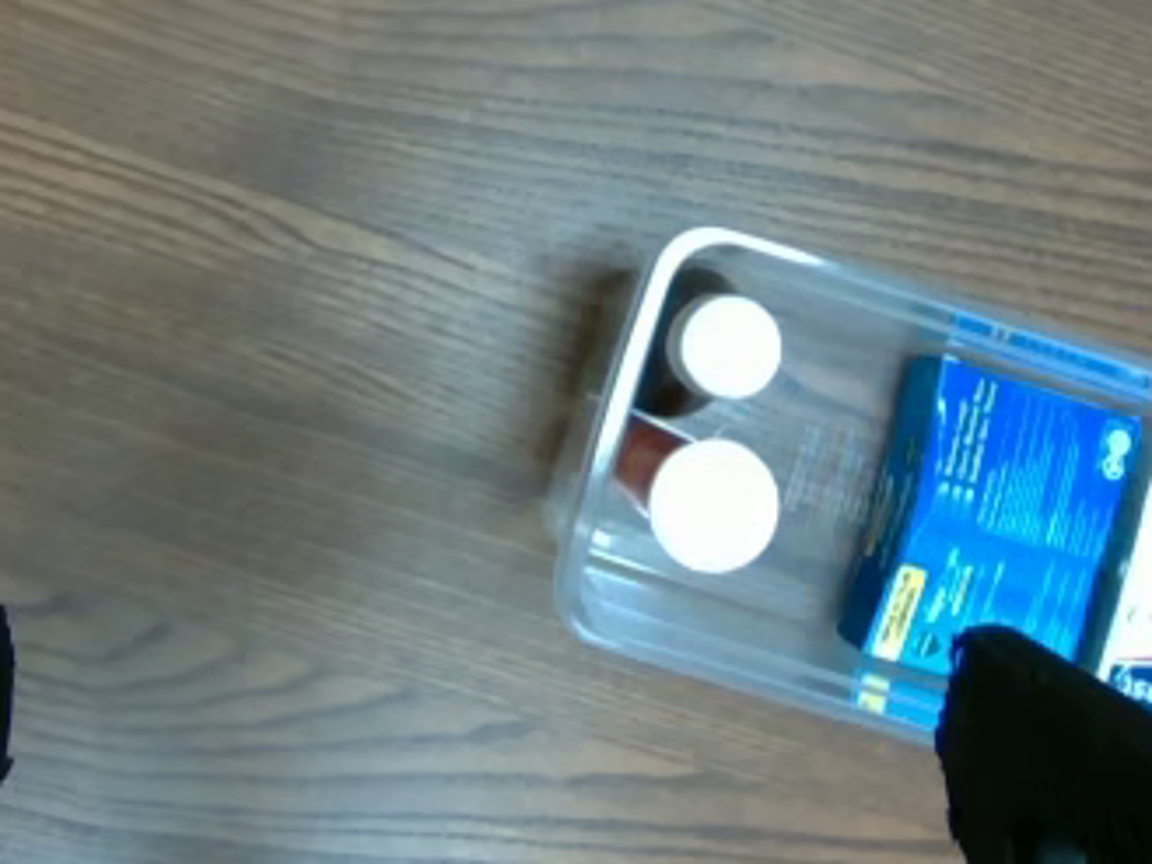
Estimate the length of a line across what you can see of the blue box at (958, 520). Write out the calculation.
Physical span ~ 8.4 cm
Endpoints: (877, 499), (1107, 560)
Apparent span = sqrt((1107 - 877)**2 + (560 - 499)**2) = 238 px
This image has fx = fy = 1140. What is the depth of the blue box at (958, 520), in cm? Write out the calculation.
Distance from the camera = focal length * physical span / apparent span = 1140 * 8.4 / 238 = 40.2 cm
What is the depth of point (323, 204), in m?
0.43
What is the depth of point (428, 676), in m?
0.43
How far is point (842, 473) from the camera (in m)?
0.45
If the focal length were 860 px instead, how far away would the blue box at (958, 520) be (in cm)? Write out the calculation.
Distance from the camera = focal length * physical span / apparent span = 860 * 8.4 / 238 = 30.4 cm
